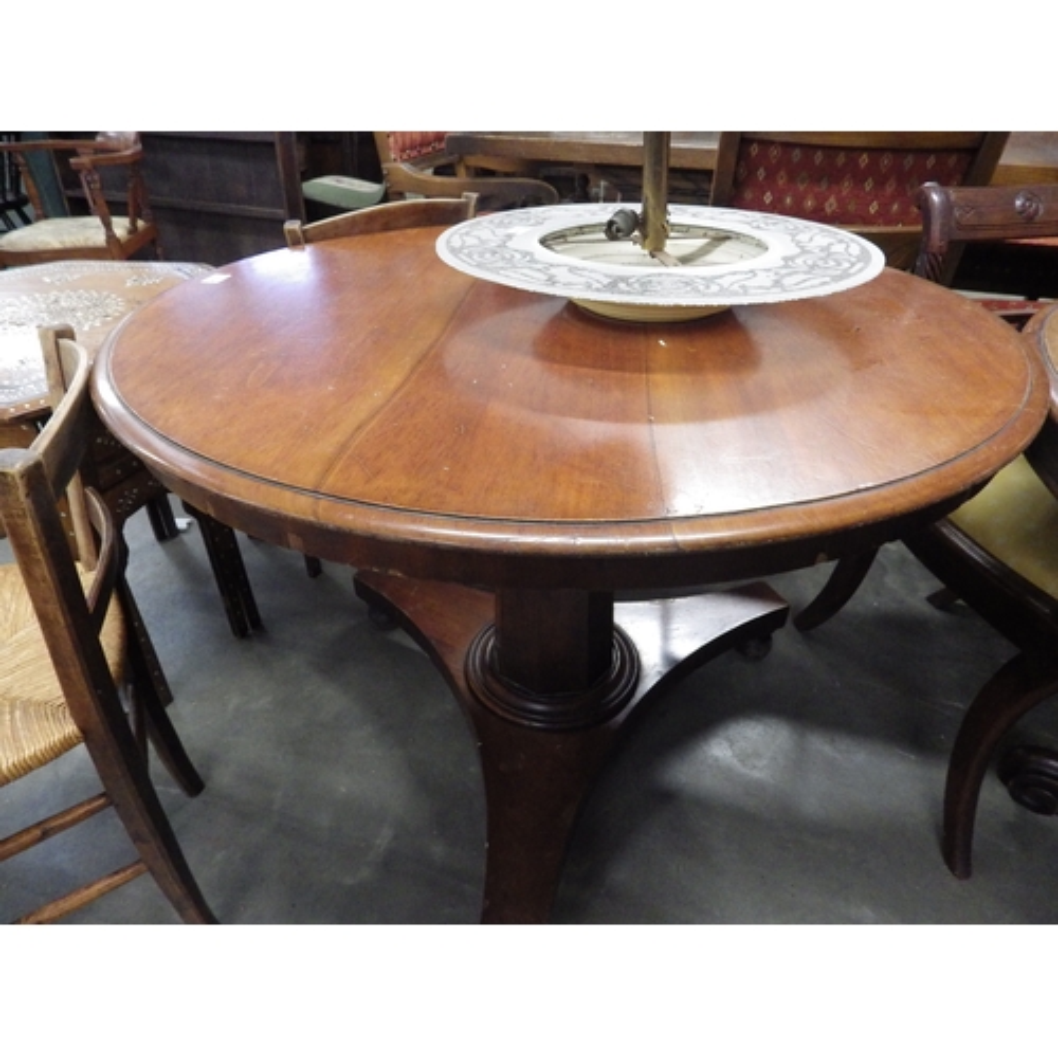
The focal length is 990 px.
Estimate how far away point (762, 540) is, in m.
0.86
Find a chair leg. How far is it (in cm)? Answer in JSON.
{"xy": [149, 824], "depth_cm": 121.4}
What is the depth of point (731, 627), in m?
1.72
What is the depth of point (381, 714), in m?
1.75
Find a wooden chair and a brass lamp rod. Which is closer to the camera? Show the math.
Wooden chair: pixel (851, 178), depth ≈ 198.5 cm
Brass lamp rod: pixel (654, 191), depth ≈ 118.1 cm
Compare the depths: 118.1 < 198.5
Closer: brass lamp rod
